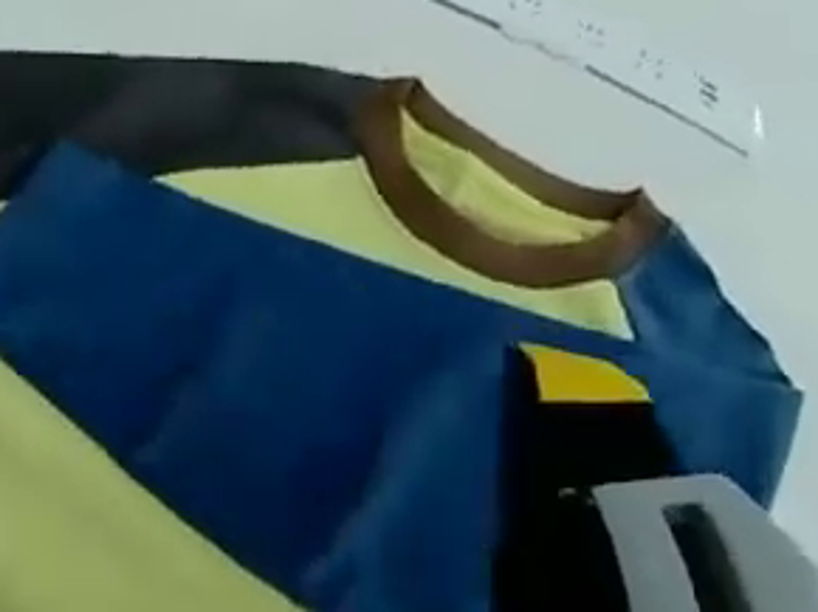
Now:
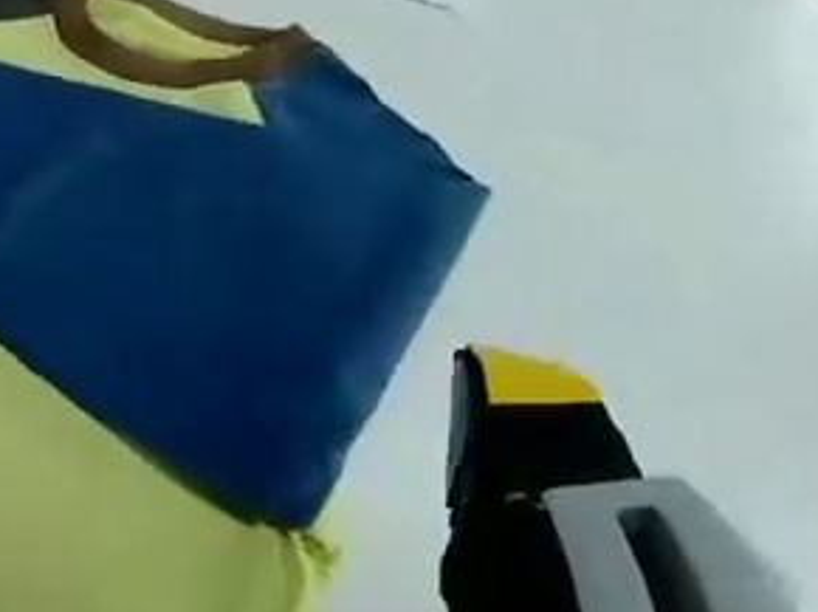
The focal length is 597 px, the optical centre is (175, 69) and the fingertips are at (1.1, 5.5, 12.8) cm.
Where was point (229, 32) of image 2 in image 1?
[576, 199]
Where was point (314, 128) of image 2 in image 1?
[675, 337]
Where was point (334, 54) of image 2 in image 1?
[681, 233]
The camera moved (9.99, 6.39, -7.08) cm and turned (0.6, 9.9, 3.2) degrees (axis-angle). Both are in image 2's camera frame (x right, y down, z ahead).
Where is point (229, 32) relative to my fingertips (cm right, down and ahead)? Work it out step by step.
Match in image 1: (576, 199)
Lens distortion: too large to triangulate
Estimated depth ≈ 29.4 cm
Right of the camera = (x - centre x) · depth / focal length = (229 - 175) · 29.4 / 597 = 2.7 cm
Down from the camera = (y - centre y) · depth / focal length = (32 - 69) · 29.4 / 597 = -1.8 cm
From the fingertips = (right, down, depth) - fingertips = (2.7, -1.8, 29.4) - (1.1, 5.5, 12.8) = (1.6, -7.3, 16.6) cm
If I closed now, would that point be between the fingertips? no
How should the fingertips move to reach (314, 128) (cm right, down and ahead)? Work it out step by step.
Match in image 1: (675, 337)
Lens distortion: too large to triangulate
Estimated depth ≈ 23.9 cm
Right of the camera = (x - centre x) · depth / focal length = (314 - 175) · 23.9 / 597 = 5.6 cm
Down from the camera = (y - centre y) · depth / focal length = (128 - 69) · 23.9 / 597 = 2.4 cm
From the fingertips = (right, down, depth) - fingertips = (5.6, 2.4, 23.9) - (1.1, 5.5, 12.8) = (4.5, -3.1, 11.1) cm
If I closed now, would that point be between the fingertips? no
